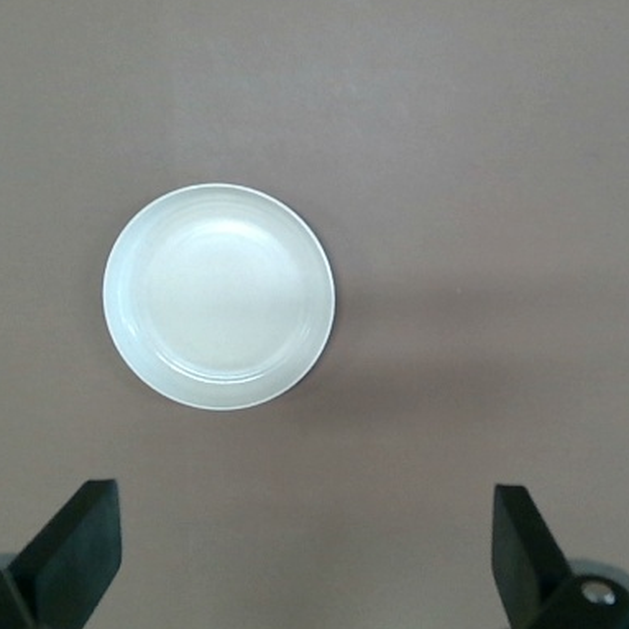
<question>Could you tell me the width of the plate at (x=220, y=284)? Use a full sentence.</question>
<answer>The breadth of the plate at (x=220, y=284) is about 19.7 centimeters.</answer>
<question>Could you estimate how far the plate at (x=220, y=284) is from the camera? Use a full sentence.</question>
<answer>As far as I can tell, the plate at (x=220, y=284) is 56.2 centimeters from the camera.</answer>
